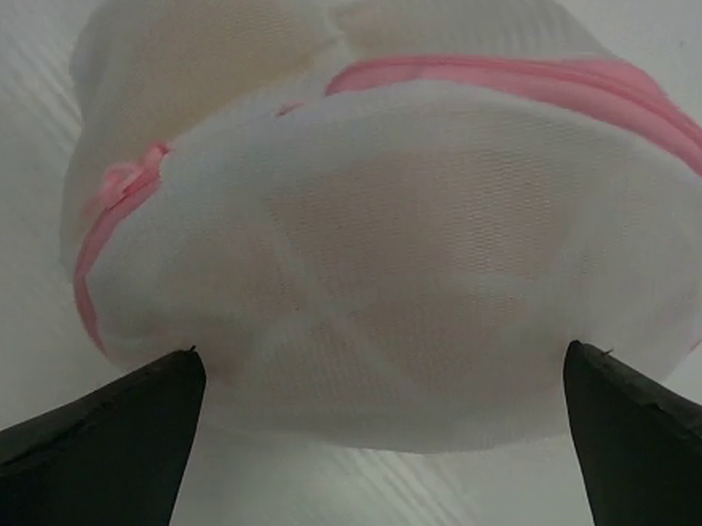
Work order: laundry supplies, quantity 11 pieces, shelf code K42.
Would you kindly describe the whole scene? A white, semi-transparent mesh bag with pink edging lies on a pale surface, and something tan or pinkish shows faintly through it. Two dark gripper fingers reach in from the lower left and lower right corners. The lighting is rather dim.
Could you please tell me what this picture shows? It shows a white mesh bag with pink trim on a pale surface, with two dark gripper fingers in front of it.
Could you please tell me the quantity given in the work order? 11 pieces
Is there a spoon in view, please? No, there is no spoon in view.
